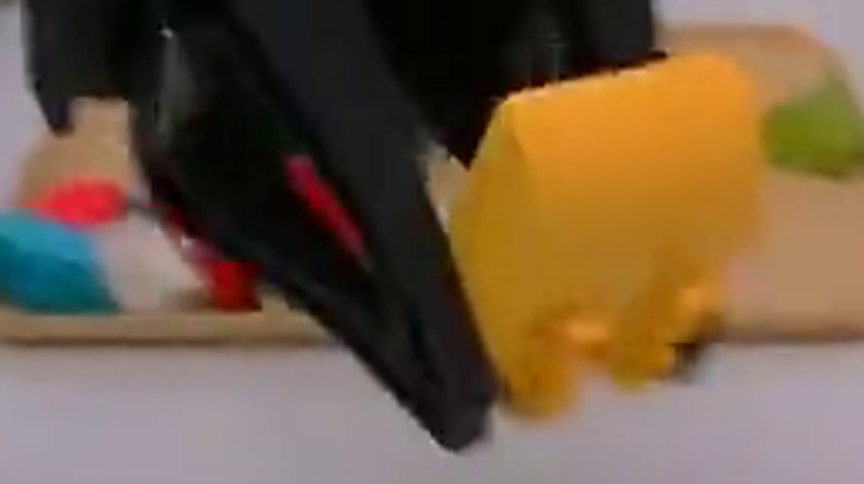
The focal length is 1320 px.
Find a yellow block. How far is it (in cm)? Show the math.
Pixel: (603, 216)
Endpoints: (462, 272), (759, 198)
Apparent size = sqrt((759 - 462)^2 + (272 - 198)^2) = 306 px
Physical size ≈ 3.7 cm
Distance from the camera = focal length * physical size / apparent size = 1320 * 3.7 / 306 = 16.0 cm
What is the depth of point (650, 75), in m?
0.155
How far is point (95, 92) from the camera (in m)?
0.220
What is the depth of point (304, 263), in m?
0.192
